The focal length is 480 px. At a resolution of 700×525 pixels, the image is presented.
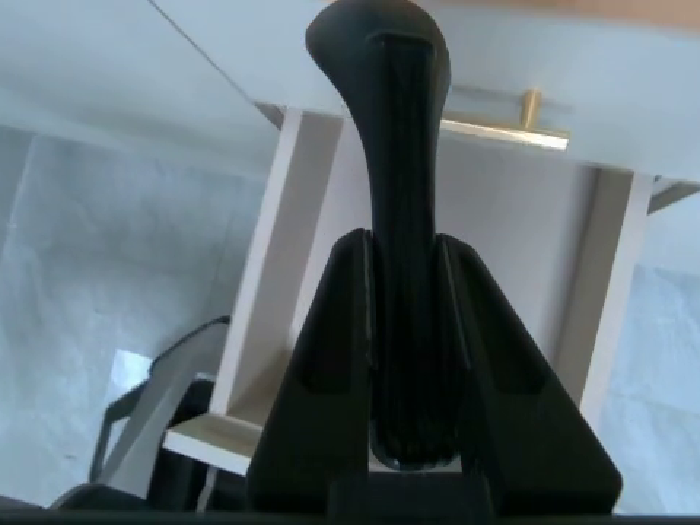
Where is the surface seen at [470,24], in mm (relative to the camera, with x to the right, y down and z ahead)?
(68, -135, 266)

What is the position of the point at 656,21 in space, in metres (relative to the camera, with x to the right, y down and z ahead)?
(0.140, -0.110, 0.210)

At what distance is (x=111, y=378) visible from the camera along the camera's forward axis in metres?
1.158

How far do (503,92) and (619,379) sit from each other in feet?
2.569

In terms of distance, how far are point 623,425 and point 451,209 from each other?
634 mm

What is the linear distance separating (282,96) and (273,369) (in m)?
0.326

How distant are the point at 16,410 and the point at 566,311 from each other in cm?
130.9

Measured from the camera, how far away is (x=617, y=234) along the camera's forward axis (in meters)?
0.456

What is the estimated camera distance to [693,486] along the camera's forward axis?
2.881 ft

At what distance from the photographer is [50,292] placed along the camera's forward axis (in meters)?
1.202

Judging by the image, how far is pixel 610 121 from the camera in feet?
1.164

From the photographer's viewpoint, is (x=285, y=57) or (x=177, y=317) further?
(x=177, y=317)

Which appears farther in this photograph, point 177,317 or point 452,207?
point 177,317

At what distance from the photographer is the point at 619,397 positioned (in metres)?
0.906

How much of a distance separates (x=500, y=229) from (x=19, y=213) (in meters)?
1.185

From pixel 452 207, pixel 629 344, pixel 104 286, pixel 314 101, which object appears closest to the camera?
pixel 314 101

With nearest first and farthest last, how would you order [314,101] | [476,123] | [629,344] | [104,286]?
[476,123]
[314,101]
[629,344]
[104,286]

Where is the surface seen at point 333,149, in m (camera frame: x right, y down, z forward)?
(-0.021, -0.142, 0.600)

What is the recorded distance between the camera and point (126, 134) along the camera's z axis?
0.829 m

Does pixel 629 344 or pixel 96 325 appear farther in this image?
pixel 96 325

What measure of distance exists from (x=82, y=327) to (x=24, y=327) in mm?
168

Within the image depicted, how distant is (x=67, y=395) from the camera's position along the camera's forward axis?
46.60 inches

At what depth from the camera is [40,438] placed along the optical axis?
47.14 inches
